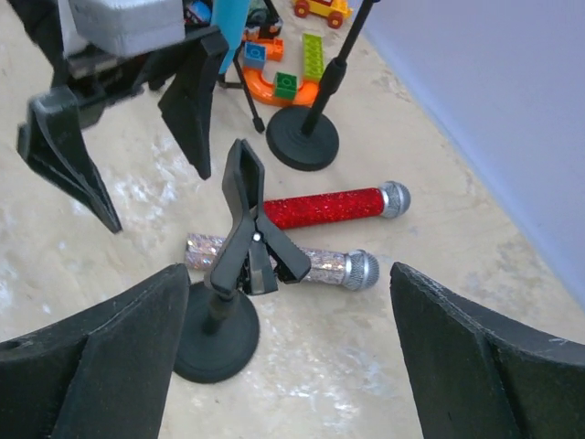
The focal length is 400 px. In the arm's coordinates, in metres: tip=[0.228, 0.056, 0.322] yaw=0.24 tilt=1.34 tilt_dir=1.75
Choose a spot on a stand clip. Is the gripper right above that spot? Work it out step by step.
Stand clip: pixel (249, 230)
Going straight down, the gripper lands at: (205, 394)
Gap right in the image ≈ -0.009 m (as if seen from straight overhead; perspective puts the point's pixel right of the landing spot)
Gap up in the image ≈ 0.046 m
Image right, in the arm's axes = (cos(yaw), sin(yaw)) = (cos(0.24), sin(0.24)) = (0.971, 0.238)
Image up, in the arm's axes = (-sin(yaw), cos(yaw)) = (-0.238, 0.971)
Move = gap right · image right + gap up · image up = -0.009 · (0.971, 0.238) + 0.046 · (-0.238, 0.971) = (-0.020, 0.043) m
Target = tip + move = (0.228, 0.056) + (-0.020, 0.043) = (0.208, 0.099) m
Distance to move = √((-0.020)² + 0.043²) = 0.047 m
Lined up (within 0.02 m)? 0.047 ≥ 0.02, so no
